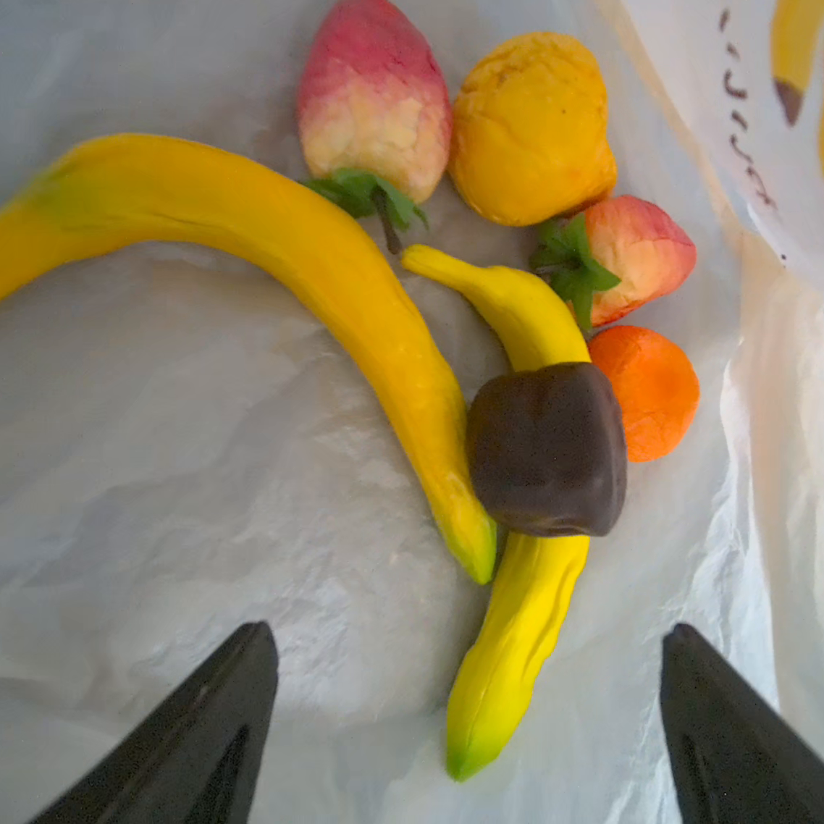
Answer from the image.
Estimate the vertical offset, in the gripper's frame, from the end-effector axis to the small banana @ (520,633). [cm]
8 centimeters down

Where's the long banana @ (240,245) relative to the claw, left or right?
Left

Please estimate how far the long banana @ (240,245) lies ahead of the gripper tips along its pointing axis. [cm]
Around 8 centimeters

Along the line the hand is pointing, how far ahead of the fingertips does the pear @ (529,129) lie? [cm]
Around 12 centimeters

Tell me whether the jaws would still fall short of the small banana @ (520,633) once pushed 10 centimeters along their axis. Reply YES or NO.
NO

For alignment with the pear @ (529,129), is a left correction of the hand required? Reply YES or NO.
NO

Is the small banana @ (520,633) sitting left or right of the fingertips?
Right

